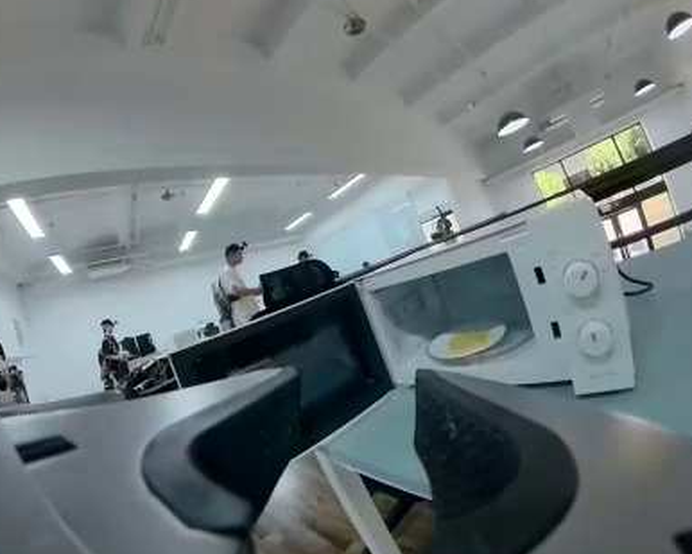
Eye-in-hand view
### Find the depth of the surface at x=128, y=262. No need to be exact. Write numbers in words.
Four hundred forty-eight centimetres

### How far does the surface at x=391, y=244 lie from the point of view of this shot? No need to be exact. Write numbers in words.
Five hundred thirty-three centimetres

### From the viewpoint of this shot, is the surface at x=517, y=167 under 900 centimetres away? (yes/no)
Yes

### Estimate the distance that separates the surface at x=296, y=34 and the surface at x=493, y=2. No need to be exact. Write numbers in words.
Two hundred sixty-two centimetres

